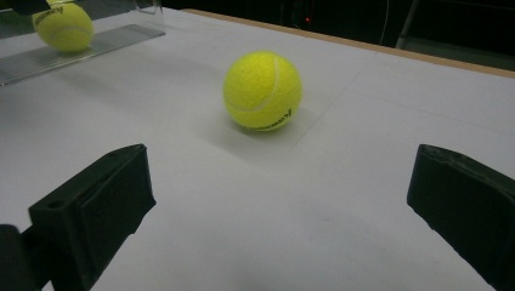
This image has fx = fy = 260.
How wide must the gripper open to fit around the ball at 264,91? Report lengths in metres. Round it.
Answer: 0.06 metres
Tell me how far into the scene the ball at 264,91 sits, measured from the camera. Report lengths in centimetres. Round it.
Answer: 19 centimetres
